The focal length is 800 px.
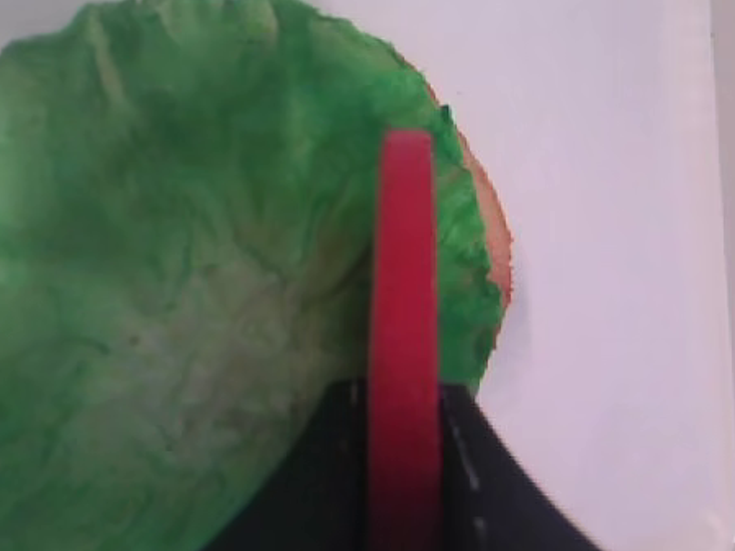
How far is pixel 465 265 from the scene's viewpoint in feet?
0.544

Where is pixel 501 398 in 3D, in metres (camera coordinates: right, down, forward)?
(0.034, 0.031, 0.203)

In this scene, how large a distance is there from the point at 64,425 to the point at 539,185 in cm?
11.8

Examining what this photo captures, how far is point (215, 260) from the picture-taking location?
14.6 cm

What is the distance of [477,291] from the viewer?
0.168 meters

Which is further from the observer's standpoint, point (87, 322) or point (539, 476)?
point (539, 476)

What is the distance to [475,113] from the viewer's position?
0.607ft

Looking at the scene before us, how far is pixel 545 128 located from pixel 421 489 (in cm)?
12.4

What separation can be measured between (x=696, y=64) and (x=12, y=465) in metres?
0.183

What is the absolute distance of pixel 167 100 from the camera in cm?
13.6

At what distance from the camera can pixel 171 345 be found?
5.72 inches

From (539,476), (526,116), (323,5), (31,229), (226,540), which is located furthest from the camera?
(539,476)

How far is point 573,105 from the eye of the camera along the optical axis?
19.5 cm

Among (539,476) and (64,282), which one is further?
(539,476)

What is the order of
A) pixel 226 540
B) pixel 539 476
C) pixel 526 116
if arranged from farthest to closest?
pixel 539 476, pixel 526 116, pixel 226 540

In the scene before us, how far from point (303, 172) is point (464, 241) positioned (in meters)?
0.037

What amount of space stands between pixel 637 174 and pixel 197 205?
12.0cm

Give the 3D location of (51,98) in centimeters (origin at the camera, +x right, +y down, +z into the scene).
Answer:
(-5.0, -2.8, 12.8)

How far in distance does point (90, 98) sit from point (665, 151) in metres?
0.146

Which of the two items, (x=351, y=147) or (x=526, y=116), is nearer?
(x=351, y=147)

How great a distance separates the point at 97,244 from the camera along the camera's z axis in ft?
0.449

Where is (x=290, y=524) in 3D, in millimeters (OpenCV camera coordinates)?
(-8, 25, 81)

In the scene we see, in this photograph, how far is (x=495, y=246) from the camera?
170mm
